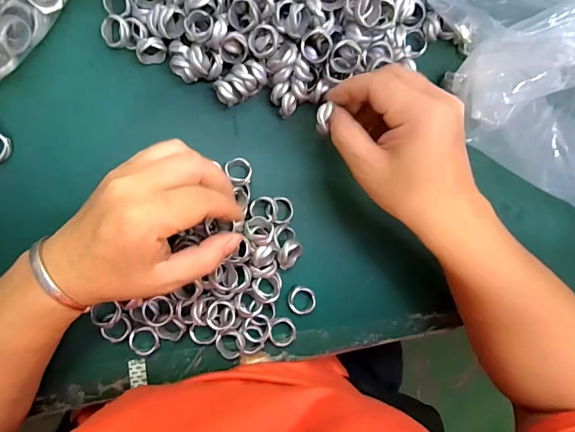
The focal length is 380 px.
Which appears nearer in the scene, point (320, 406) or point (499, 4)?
point (320, 406)

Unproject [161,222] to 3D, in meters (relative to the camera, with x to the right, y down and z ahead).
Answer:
(-0.069, 0.004, 0.200)

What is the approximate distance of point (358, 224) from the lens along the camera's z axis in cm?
33.4

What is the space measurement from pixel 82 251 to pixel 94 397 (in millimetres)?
150

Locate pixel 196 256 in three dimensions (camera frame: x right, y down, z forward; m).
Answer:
(-0.056, 0.025, 0.226)

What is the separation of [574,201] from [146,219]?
35.3 cm

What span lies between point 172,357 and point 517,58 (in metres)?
0.314

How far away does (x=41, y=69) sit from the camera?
270mm

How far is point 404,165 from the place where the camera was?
235 millimetres

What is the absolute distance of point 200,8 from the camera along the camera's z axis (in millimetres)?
268

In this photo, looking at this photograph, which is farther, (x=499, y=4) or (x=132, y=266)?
(x=499, y=4)

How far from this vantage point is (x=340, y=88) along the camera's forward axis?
25.8cm

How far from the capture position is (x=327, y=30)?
282 millimetres

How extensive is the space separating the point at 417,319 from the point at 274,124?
0.208m

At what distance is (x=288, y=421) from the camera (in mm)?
242

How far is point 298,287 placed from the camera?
1.019 feet

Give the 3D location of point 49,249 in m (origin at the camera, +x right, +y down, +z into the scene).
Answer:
(-0.141, 0.020, 0.212)

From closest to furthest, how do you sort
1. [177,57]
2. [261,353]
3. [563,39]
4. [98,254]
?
[98,254] → [563,39] → [177,57] → [261,353]

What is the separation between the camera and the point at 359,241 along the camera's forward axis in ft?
1.099

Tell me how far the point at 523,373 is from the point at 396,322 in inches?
3.66

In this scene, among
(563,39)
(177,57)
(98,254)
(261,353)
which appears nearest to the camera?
(98,254)

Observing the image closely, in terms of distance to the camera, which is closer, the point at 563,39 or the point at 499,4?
the point at 563,39

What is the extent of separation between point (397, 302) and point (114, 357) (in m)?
0.239
